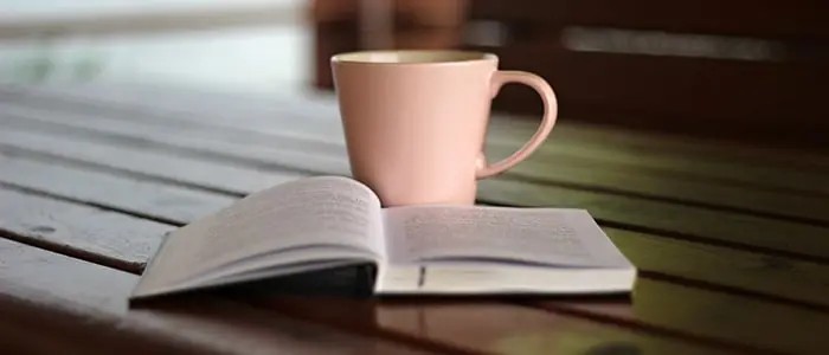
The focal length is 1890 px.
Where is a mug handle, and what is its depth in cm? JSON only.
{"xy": [538, 134], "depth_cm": 107.5}
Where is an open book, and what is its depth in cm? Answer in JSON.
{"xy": [389, 244], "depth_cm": 94.3}
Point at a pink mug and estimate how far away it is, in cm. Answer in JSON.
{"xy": [426, 122], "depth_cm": 104.6}
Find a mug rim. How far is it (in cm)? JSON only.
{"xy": [413, 52], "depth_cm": 112.2}
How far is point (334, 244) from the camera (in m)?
0.90
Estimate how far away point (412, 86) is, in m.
1.04
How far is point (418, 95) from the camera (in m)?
1.04
